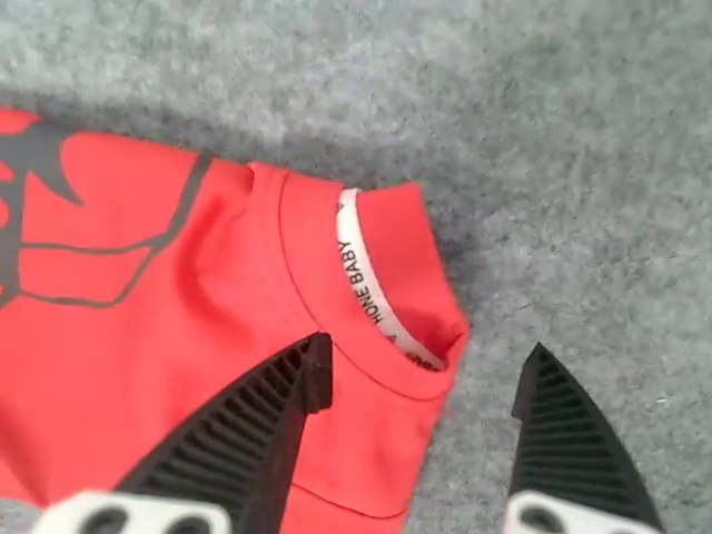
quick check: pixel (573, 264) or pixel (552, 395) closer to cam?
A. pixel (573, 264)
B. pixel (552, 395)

B. pixel (552, 395)

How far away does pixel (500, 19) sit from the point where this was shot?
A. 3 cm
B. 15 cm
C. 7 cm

B. 15 cm

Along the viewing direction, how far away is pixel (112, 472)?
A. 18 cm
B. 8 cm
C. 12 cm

A. 18 cm

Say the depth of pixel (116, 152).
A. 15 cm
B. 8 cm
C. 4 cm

A. 15 cm

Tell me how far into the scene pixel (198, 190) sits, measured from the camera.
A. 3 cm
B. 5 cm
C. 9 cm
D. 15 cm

D. 15 cm

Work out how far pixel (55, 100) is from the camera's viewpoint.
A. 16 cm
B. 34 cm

A. 16 cm

